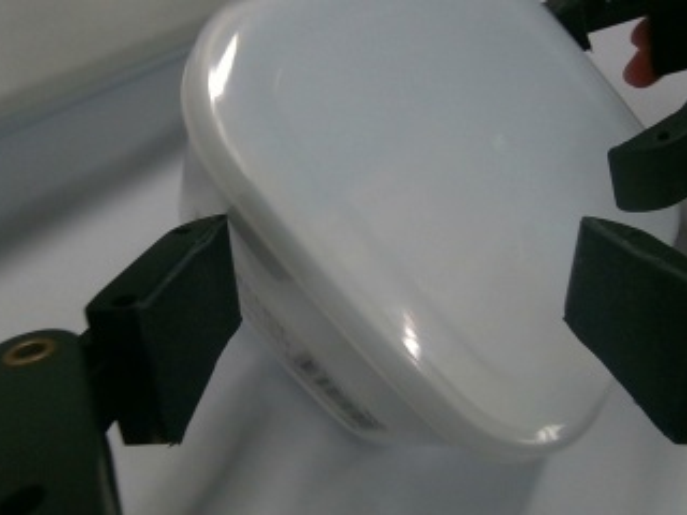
- camera-to-point (x=194, y=331) distance (centimeters): 9.5
- point (x=78, y=84) distance to camera (centimeters): 17.2
- point (x=211, y=357) camera distance (centimeters): 10.3
- depth reading for point (x=634, y=269) (centimeters): 7.6
- lens-to-point (x=67, y=363) distance (centimeters): 7.5
- estimated depth of point (x=597, y=52) (centimeters): 31.7
